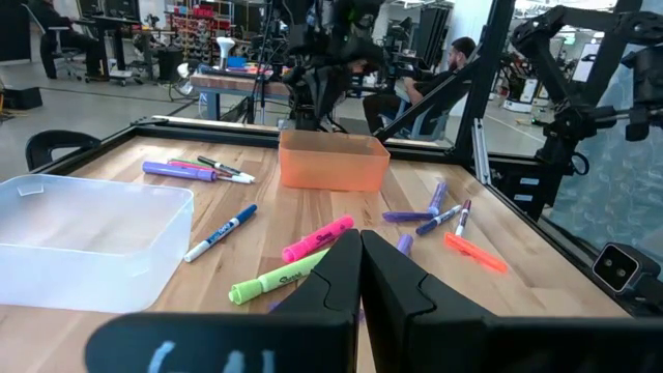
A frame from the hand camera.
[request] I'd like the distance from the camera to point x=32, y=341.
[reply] 10.0 in
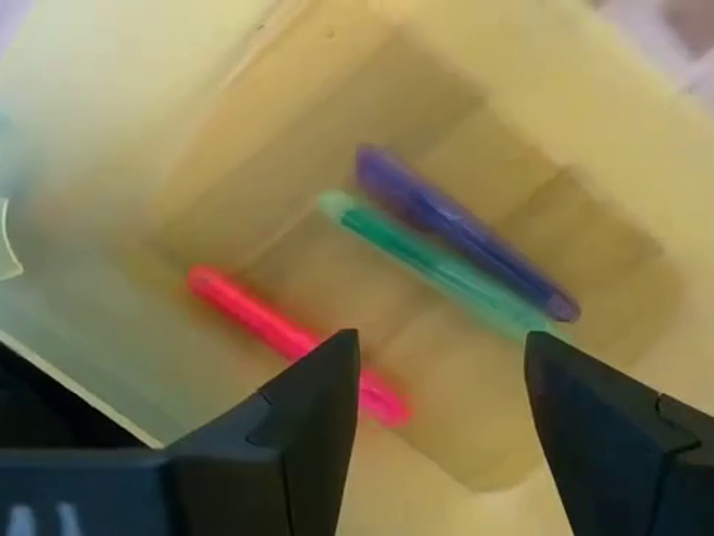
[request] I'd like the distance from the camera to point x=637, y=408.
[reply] 2.6 in
